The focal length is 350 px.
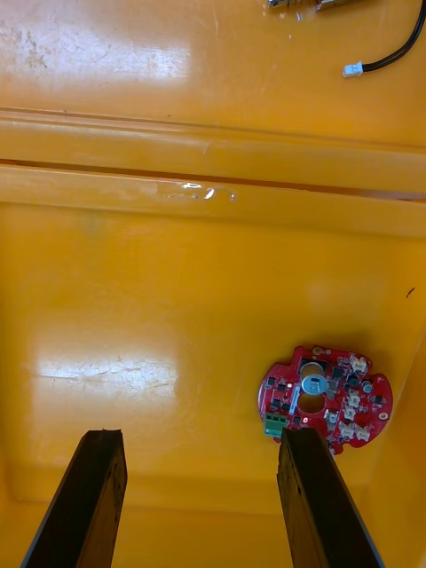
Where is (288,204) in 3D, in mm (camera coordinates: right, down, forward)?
(34, -28, 140)

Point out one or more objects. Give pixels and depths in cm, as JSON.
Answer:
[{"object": "circuit board", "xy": [325, 398], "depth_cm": 24.0}]

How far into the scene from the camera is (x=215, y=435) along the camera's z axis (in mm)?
266

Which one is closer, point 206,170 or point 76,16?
point 206,170

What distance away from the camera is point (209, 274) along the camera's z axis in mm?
219

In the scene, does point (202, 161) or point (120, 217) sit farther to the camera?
point (120, 217)

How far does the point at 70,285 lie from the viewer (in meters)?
0.222

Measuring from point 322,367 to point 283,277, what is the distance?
0.069 m

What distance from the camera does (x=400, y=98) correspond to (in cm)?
18.3

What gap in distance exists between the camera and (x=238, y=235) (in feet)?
0.688

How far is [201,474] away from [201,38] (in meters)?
0.301

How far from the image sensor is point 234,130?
0.188 metres

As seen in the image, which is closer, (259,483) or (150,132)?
(150,132)

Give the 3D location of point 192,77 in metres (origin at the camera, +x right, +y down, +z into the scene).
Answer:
(-0.006, -0.103, 0.180)

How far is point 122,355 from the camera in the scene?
0.241 metres

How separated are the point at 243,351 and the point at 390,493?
162 mm

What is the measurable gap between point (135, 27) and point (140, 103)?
0.035 m

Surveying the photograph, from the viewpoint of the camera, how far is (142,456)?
27.5cm
